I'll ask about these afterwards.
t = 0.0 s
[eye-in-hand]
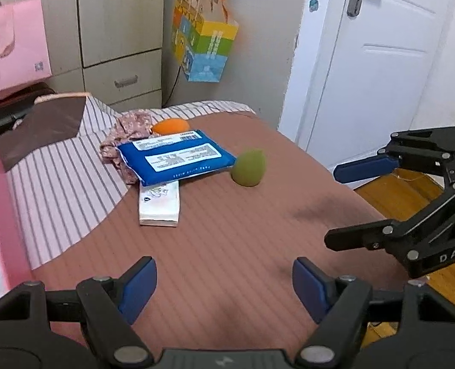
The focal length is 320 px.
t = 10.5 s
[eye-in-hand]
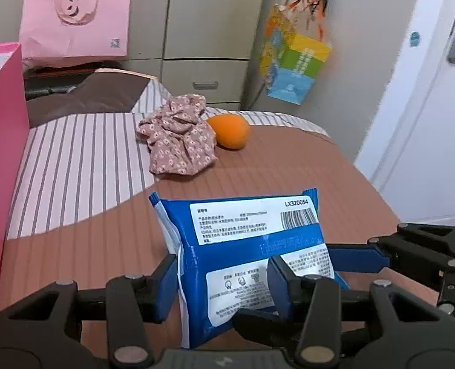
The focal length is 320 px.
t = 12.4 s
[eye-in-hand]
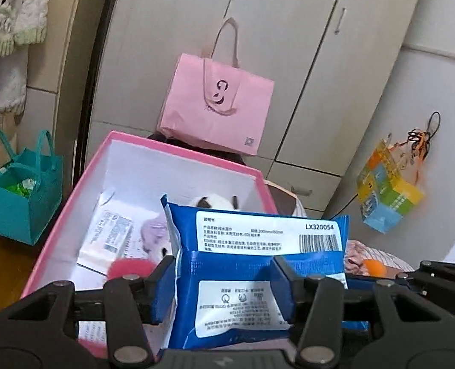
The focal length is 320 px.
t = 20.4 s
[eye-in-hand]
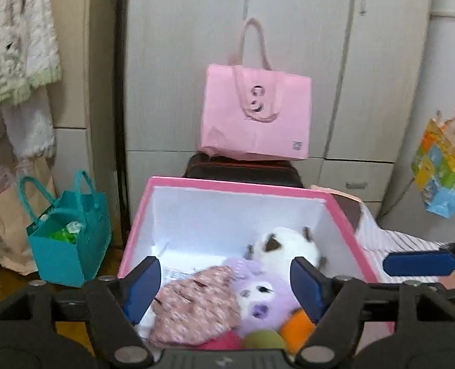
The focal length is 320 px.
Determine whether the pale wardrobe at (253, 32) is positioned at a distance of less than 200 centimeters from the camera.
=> Yes
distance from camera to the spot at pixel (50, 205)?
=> 97.8 centimeters
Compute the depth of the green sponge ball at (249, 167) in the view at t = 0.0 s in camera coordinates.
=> 37.8 centimeters
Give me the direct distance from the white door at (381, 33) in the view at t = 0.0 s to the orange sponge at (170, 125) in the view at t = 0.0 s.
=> 82.2 centimeters
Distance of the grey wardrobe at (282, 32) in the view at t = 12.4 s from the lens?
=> 98.0 centimeters
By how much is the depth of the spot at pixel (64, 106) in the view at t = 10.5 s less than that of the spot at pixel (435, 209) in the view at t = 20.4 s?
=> 36.7 centimeters
